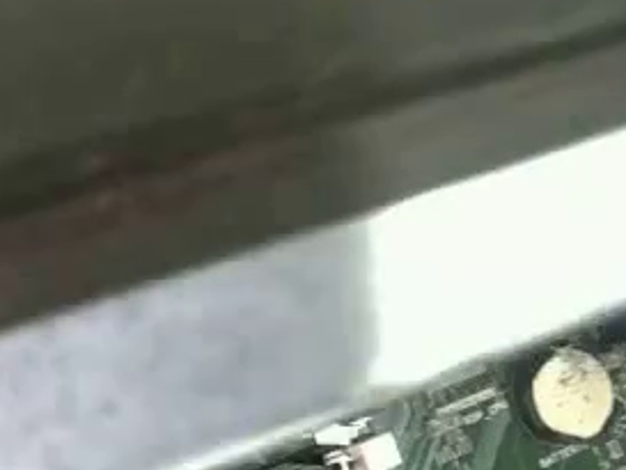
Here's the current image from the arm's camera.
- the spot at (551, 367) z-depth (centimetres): 21
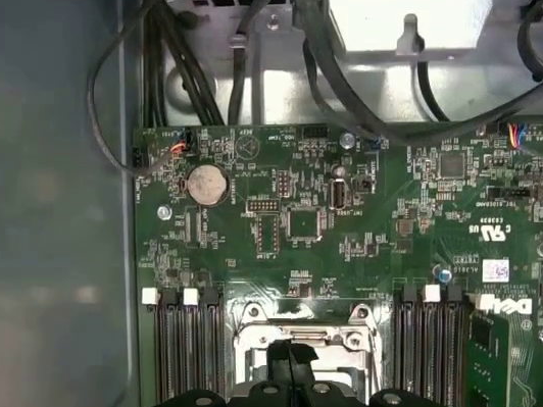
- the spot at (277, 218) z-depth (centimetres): 21
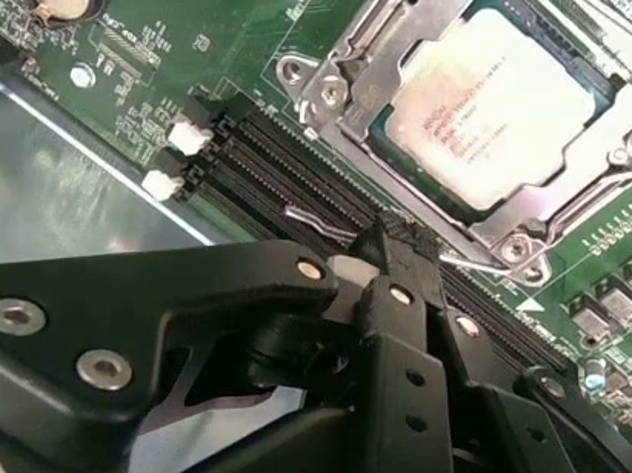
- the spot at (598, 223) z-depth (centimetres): 17
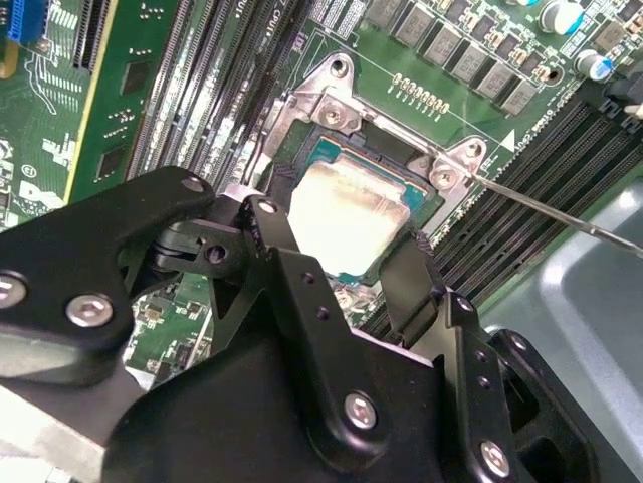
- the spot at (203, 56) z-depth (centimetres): 12
